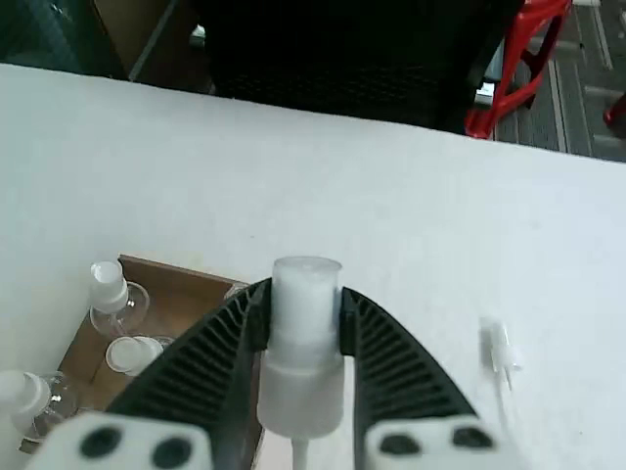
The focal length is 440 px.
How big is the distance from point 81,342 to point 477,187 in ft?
1.291

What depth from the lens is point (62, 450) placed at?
6.9 centimetres

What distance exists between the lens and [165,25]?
131.1cm

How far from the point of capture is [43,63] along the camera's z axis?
3.355 feet

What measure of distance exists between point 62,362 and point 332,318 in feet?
1.017

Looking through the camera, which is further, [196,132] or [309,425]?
[196,132]

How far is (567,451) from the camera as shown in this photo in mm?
345

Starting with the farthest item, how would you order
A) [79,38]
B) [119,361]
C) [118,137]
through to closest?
[79,38] > [118,137] > [119,361]

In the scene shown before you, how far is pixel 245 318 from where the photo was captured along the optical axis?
0.117m

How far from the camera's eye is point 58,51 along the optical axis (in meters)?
1.033

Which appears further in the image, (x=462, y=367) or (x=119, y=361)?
(x=462, y=367)

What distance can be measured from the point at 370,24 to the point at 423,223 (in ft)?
0.912

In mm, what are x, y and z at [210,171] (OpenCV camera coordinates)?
(-119, -68, 470)

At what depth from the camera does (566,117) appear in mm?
1430

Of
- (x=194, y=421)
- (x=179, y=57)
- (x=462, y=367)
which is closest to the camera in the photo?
(x=194, y=421)

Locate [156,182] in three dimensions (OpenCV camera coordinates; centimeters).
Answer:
(-17.4, -5.5, 46.3)

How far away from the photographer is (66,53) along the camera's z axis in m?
1.051

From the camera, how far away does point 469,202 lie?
1.487 ft

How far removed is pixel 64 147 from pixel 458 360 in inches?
18.09

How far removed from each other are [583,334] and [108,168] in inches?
19.31

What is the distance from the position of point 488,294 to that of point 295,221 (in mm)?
195

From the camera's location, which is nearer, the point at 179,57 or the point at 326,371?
the point at 326,371

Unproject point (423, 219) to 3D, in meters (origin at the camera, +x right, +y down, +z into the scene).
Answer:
(0.101, -0.016, 0.444)
